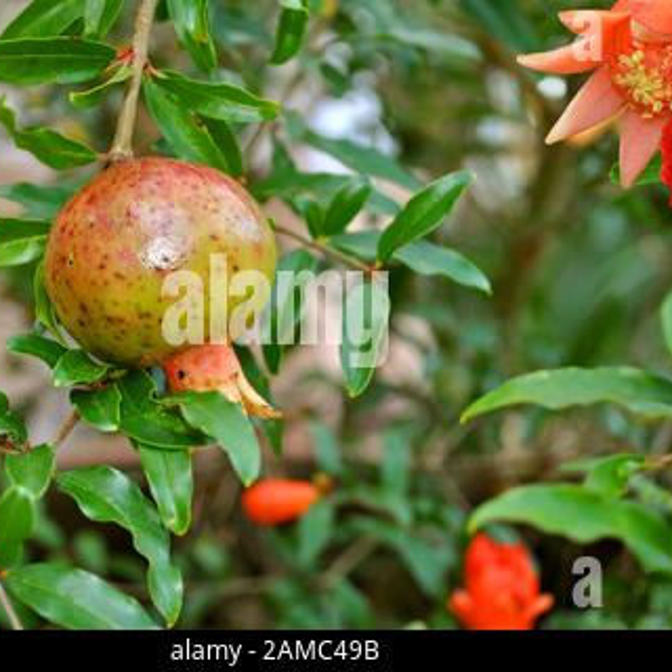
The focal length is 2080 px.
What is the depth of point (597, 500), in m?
0.566
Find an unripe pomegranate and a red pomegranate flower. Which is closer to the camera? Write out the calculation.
Unripe pomegranate: pixel (141, 259), depth ≈ 45.6 cm
Red pomegranate flower: pixel (498, 589), depth ≈ 71.6 cm
Depths: 45.6 < 71.6
Closer to the camera: unripe pomegranate
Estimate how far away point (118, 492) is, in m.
0.492
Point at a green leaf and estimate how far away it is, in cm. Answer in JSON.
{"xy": [597, 391], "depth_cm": 54.8}
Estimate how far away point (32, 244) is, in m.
0.510
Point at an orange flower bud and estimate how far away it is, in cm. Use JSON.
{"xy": [278, 500], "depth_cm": 83.4}
